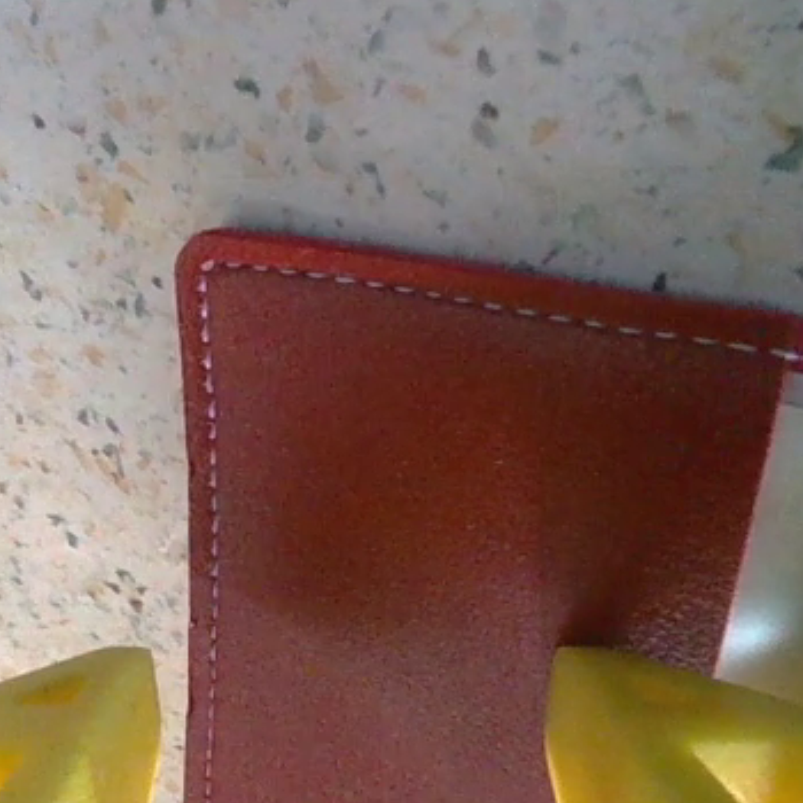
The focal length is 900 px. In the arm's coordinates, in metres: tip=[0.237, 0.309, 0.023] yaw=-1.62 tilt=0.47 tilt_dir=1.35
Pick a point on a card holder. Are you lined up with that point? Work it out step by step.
Card holder: pixel (450, 531)
Spot straight below the gripper: (388, 636)
Error right in the image ≈ 0.007 m
Error up in the image ≈ 0.015 m
Image right, in the arm's axes = (cos(yaw), sin(yaw)) = (cos(-1.62), sin(-1.62)) = (-0.049, -0.999)
Image up, in the arm's axes = (-sin(yaw), cos(yaw)) = (0.999, -0.049)
Move = error right * image right + error up * image up = 0.007 * (-0.049, -0.999) + 0.015 * (0.999, -0.049) = (0.015, -0.008) m
New position = tip + move = (0.237, 0.309) + (0.015, -0.008) = (0.252, 0.301) m
Distance to move = sqrt(0.015^2 + (-0.008)^2) = 0.017 m
Lined up (within 0.02 m)? 0.017 < 0.02, so yes
